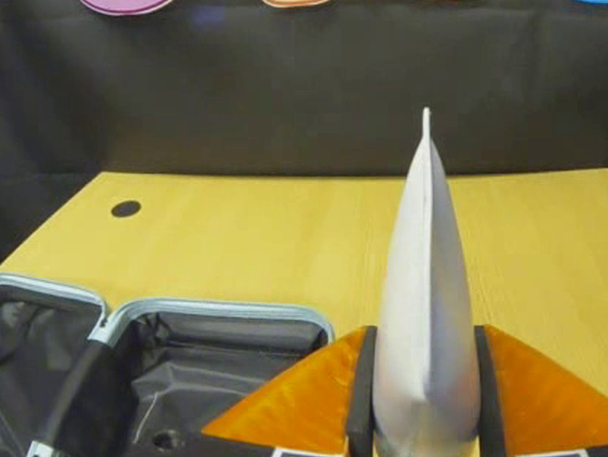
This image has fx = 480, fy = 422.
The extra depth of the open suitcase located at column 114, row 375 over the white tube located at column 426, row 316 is 32 centimetres.
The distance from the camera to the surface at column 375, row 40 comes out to 69 centimetres.
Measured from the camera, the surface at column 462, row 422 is 9 centimetres away.
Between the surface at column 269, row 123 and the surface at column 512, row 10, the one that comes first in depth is the surface at column 512, row 10.
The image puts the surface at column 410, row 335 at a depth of 10 centimetres.
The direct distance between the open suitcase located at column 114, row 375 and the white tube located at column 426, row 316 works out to 41 centimetres.
